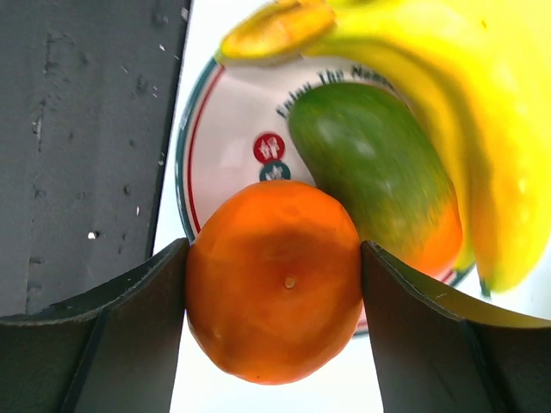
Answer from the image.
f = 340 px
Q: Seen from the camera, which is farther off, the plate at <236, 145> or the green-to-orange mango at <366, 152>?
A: The plate is further away.
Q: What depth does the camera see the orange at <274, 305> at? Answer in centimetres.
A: 11.8 cm.
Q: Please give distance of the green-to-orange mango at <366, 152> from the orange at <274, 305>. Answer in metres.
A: roughly 0.079 m
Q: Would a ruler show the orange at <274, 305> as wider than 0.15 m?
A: Nope.
